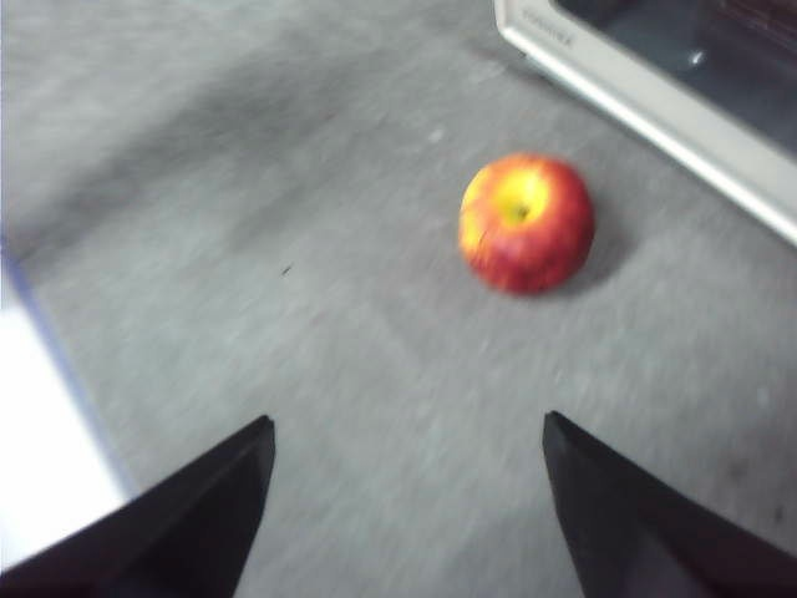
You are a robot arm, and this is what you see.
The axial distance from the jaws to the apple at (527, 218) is 17.4 cm.
